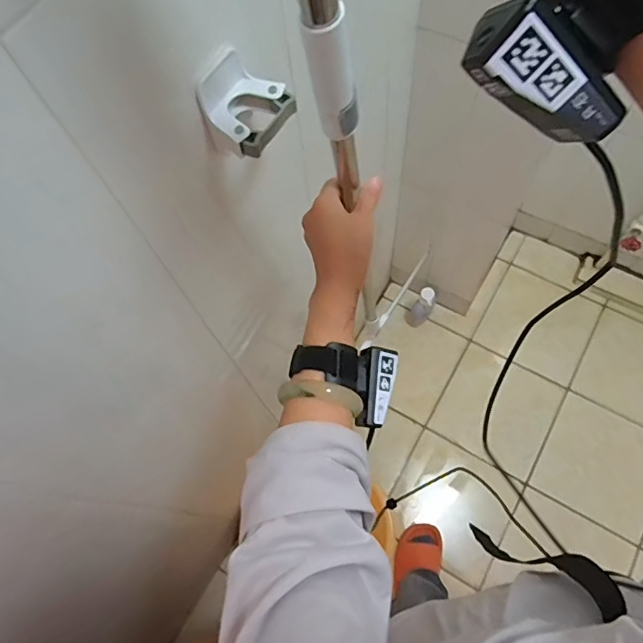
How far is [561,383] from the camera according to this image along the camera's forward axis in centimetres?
155.4

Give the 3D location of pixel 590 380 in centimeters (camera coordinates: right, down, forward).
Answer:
(83.2, 18.2, 156.9)

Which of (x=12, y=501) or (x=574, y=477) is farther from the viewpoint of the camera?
(x=574, y=477)

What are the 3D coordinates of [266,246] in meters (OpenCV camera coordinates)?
(-0.083, -0.113, 0.770)

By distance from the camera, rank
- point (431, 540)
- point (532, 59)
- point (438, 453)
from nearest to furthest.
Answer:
point (532, 59)
point (431, 540)
point (438, 453)

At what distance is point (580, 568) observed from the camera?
16.47 inches

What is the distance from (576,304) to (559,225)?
10.41 inches

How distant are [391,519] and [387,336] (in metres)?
0.530

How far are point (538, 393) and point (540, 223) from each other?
570 mm

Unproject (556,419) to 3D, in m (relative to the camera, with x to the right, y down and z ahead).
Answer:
(0.692, 0.289, 1.493)

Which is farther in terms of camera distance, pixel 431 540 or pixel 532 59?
pixel 431 540

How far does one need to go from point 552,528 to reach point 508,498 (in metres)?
0.137

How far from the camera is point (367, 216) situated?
1.597 feet

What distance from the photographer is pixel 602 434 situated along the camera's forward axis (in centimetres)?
145.4

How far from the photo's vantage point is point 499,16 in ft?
0.657

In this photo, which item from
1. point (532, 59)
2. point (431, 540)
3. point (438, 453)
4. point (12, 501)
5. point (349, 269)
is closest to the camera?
point (532, 59)

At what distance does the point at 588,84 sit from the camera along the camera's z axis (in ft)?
0.675

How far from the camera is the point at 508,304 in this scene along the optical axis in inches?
64.88

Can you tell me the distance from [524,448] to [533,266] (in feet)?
1.982

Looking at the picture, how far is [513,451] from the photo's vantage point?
4.831 ft

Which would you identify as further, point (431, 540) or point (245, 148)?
point (431, 540)

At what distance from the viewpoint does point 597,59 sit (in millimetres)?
205

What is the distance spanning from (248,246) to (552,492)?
117.9 cm
